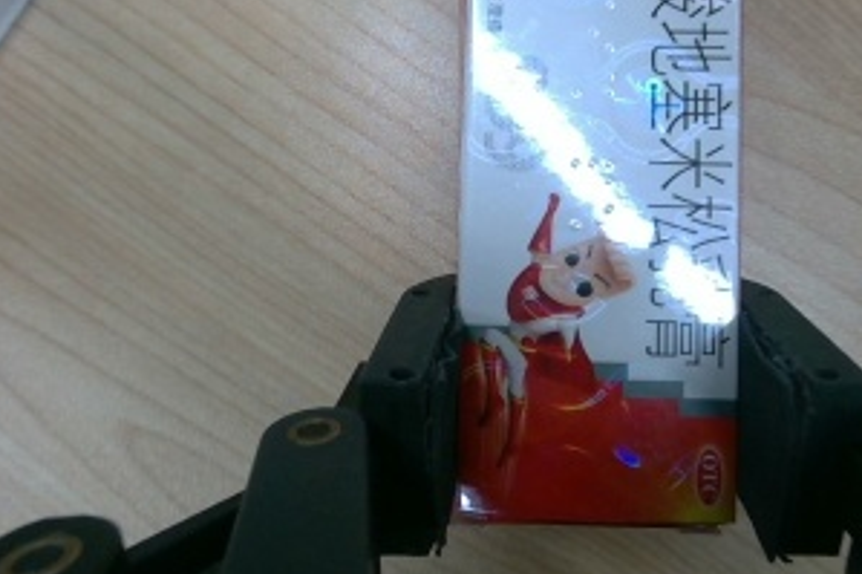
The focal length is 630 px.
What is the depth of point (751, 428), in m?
0.083
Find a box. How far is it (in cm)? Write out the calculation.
Location: (601, 128)
Opposite edges: (463, 228), (737, 231)
Span in the image = √((737 − 463)² + (231 − 228)²) = 274 px
True span ≈ 3.9 cm
Depth = focal length × true span / span in the image = 630 × 3.9 / 274 = 9.0 cm
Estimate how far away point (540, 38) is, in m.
0.089
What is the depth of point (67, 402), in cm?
11.9
